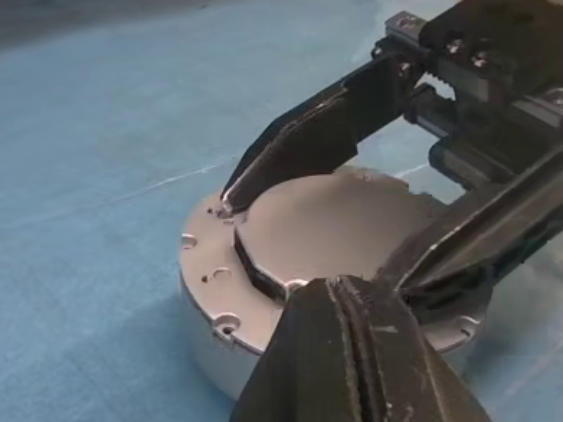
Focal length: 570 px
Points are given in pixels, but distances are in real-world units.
A straight line from point (208, 244) to point (267, 167) would be 3.2 cm long.
A straight line from point (468, 314) to point (160, 30) would be 41.1 cm long.
A straight line from point (5, 274) to point (79, 229) would be 3.7 cm long.
Comparing point (5, 274) and point (160, 30), the smaller distance from the camera belongs to point (5, 274).
From the lens, point (267, 167) is about 18.1 cm away.
